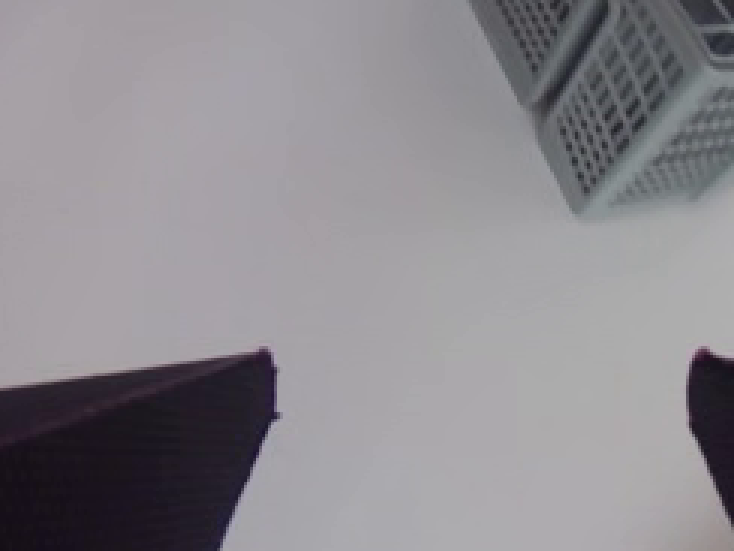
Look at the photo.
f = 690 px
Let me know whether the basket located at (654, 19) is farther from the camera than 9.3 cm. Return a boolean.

true

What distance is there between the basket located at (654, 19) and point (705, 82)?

3.1 cm

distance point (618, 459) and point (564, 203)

11.7 cm

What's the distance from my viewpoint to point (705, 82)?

19.3 cm

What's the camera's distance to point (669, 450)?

26.1 cm

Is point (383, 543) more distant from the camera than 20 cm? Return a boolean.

true

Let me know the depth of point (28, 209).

27.0 cm

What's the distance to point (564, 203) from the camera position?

30.0 cm

